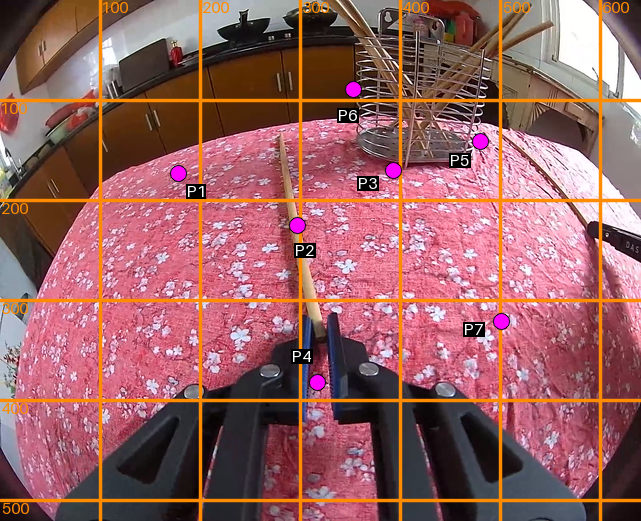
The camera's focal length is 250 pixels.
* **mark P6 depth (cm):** 110
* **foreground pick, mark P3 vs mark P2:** mark P2
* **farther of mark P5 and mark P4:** mark P5
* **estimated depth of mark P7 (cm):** 12
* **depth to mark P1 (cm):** 25
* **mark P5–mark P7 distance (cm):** 30
